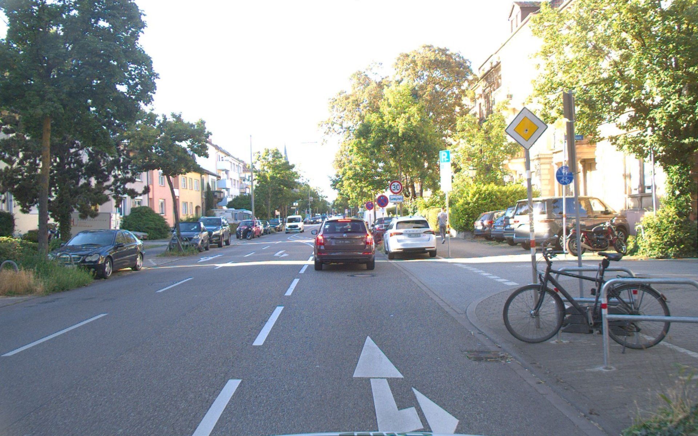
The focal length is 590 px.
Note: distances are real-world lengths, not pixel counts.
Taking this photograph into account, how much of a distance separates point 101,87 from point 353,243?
745 cm

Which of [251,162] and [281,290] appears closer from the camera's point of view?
[281,290]

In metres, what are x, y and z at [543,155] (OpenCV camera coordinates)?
(11.91, -3.54, 37.02)

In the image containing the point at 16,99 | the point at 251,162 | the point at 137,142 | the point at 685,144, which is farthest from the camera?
the point at 251,162

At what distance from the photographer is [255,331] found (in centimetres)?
792

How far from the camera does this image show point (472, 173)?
3290 cm

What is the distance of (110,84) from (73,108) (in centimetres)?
216

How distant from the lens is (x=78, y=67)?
50.5 ft

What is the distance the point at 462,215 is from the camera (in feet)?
107

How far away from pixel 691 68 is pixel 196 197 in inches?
2658

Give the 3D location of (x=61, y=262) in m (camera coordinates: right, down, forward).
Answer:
(-7.80, 1.21, 15.62)

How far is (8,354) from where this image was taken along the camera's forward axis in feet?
23.4

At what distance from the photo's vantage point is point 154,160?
26.4m

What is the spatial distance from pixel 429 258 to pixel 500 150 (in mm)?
17899

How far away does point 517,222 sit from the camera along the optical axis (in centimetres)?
2223

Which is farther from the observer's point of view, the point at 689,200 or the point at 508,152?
the point at 508,152

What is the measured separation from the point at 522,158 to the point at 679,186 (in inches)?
835

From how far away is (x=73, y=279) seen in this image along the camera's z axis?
15.4 meters

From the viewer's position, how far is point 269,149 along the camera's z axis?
65720mm

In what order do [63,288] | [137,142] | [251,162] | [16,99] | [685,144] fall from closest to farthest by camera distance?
1. [63,288]
2. [16,99]
3. [685,144]
4. [137,142]
5. [251,162]

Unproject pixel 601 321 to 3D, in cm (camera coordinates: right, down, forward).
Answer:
(261, 108, 621)

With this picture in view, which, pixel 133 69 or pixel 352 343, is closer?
pixel 352 343

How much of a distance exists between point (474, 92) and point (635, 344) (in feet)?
182
